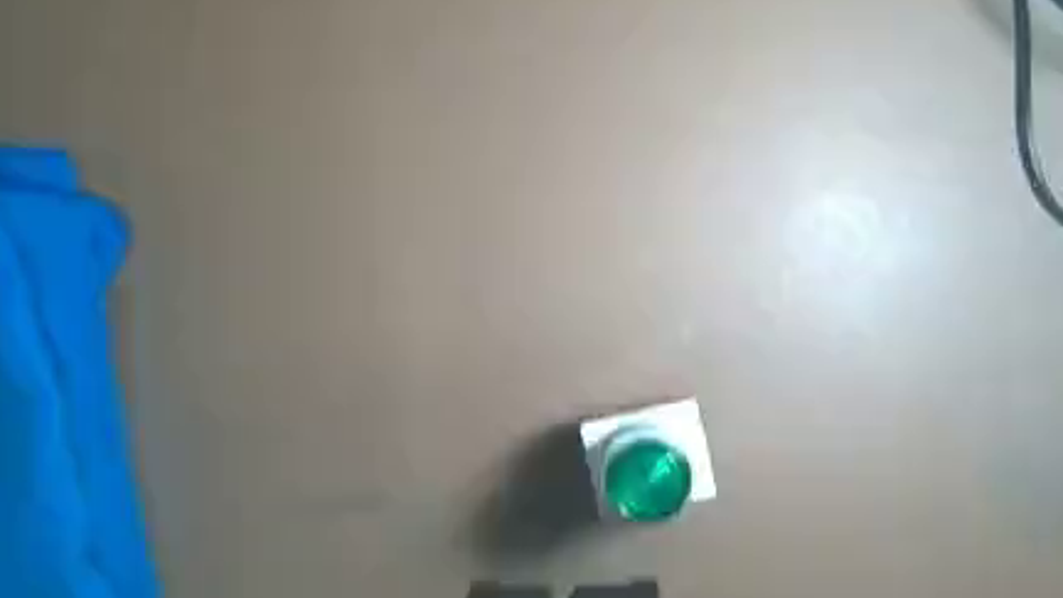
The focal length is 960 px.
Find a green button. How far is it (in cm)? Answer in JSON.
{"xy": [648, 478], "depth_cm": 25.8}
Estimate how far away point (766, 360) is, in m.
0.34
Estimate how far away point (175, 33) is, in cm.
33.2
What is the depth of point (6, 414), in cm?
30.8
